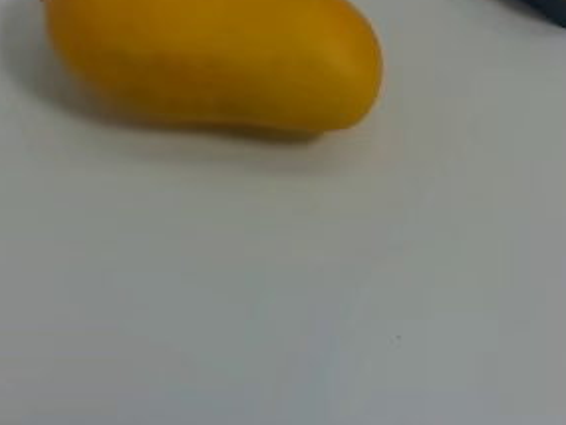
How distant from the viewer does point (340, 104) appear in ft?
0.79

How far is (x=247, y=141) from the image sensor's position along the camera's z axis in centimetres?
25.9

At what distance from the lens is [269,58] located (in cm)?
23.6

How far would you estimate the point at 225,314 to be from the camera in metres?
0.24
